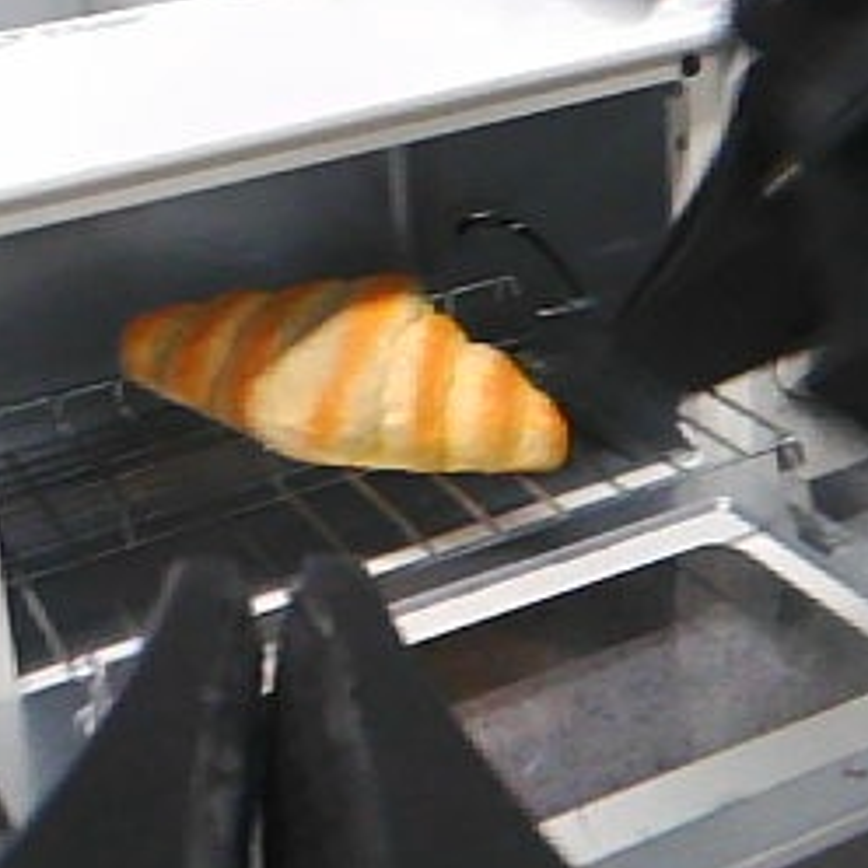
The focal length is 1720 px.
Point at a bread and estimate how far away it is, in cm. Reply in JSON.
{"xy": [341, 369], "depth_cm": 54.3}
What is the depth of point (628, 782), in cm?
51.6
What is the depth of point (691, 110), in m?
0.579
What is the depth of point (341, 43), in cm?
57.7
